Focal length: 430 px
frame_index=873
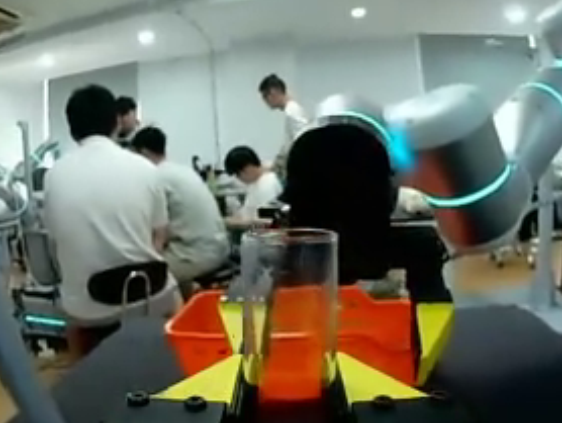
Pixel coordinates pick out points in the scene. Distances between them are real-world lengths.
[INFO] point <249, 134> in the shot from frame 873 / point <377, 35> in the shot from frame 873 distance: 2.06 metres
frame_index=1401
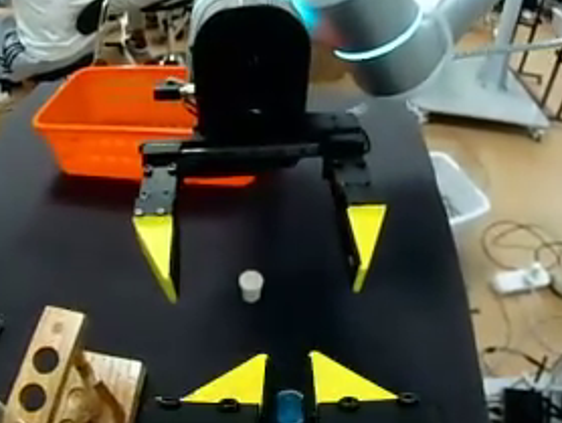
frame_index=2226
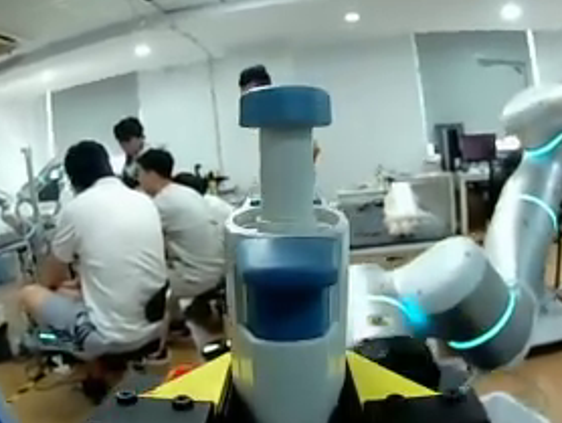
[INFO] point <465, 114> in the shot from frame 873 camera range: 0.38 metres
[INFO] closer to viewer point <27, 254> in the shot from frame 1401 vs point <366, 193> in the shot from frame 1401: point <366, 193> in the shot from frame 1401
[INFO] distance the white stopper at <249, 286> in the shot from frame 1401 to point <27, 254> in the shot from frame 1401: 0.26 metres
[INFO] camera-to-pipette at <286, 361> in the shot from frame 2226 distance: 0.08 metres
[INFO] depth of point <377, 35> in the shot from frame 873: 5.00 metres
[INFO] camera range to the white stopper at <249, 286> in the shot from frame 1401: 0.39 metres
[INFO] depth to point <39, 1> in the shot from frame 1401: 1.18 metres
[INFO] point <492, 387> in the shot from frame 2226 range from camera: 1.76 metres
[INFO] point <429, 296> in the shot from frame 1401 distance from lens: 0.42 metres
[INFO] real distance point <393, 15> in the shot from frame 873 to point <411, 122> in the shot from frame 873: 4.47 metres
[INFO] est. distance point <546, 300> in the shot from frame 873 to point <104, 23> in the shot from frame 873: 4.33 metres
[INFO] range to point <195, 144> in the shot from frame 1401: 0.25 metres
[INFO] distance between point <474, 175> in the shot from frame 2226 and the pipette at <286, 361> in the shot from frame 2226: 5.04 metres
